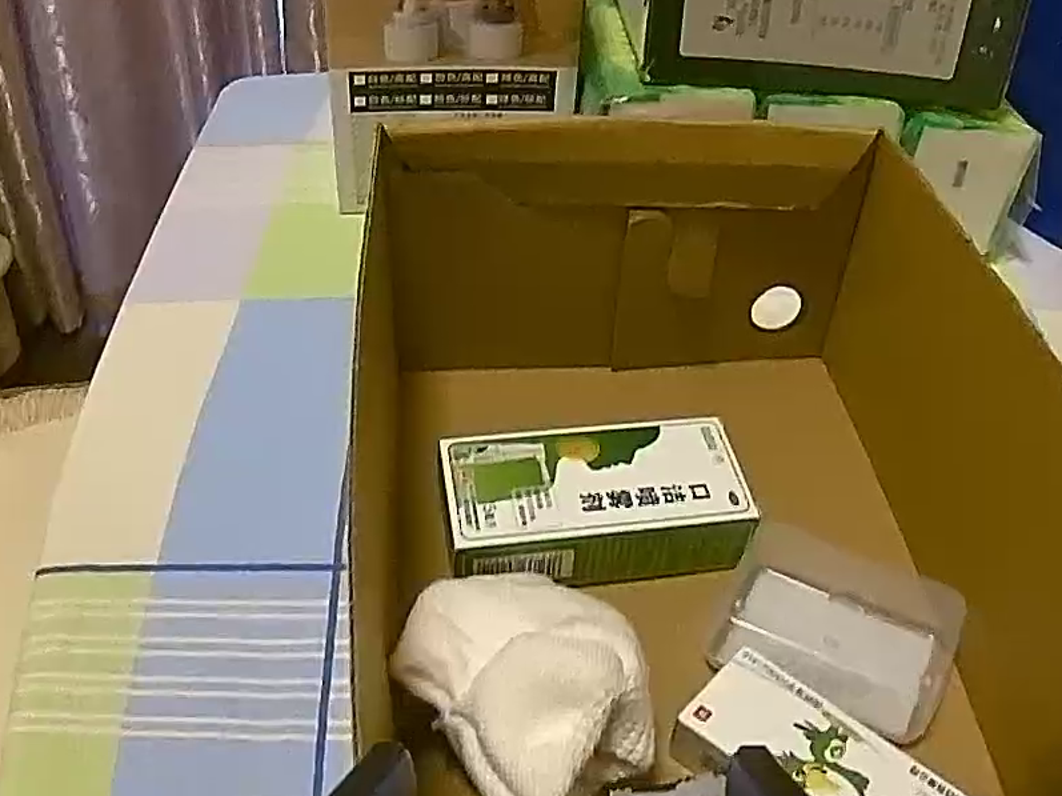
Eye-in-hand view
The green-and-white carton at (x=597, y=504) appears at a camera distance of 0.367 m.
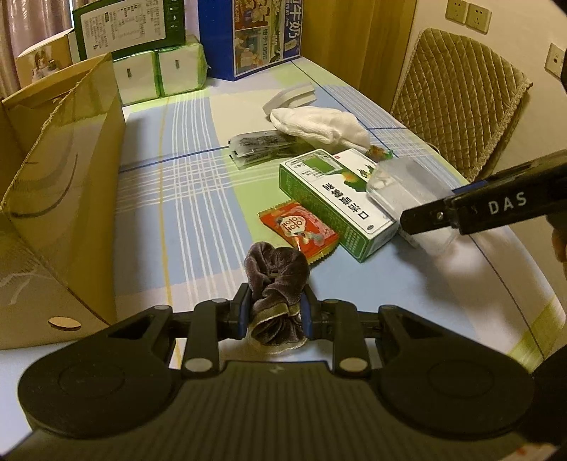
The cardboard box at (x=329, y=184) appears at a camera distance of 0.229 m.
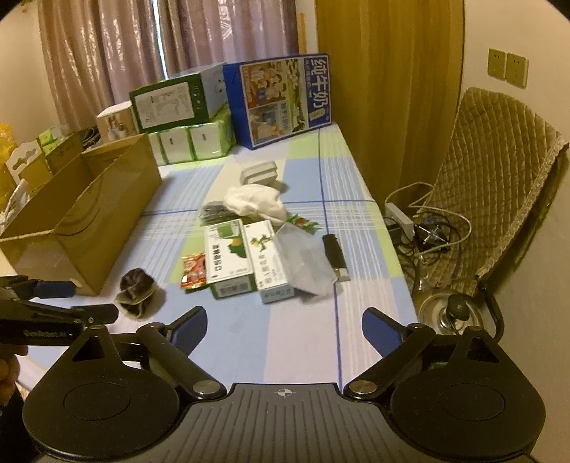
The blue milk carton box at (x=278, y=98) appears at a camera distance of 0.597 m.
